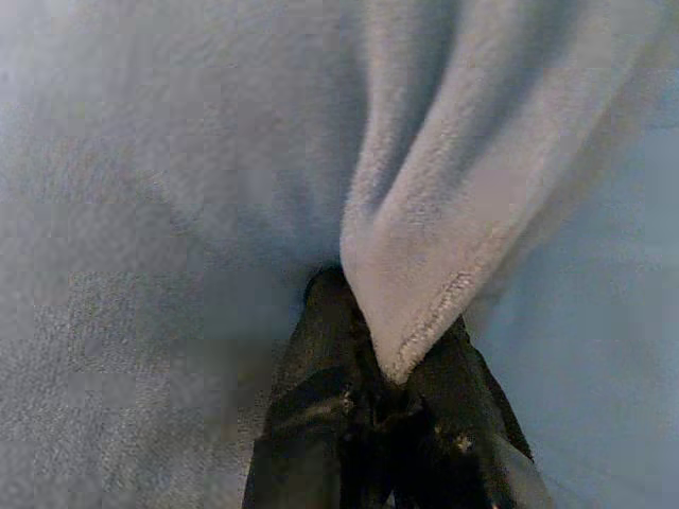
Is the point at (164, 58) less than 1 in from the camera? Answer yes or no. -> No.
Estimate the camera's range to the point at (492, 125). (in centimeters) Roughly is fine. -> Looks like 6 cm.
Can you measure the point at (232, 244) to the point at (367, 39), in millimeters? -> Around 39 mm.
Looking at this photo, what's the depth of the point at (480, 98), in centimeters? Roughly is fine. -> Roughly 6 cm.
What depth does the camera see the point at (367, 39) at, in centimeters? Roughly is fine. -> Roughly 6 cm.
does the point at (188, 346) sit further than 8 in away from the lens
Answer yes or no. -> No.
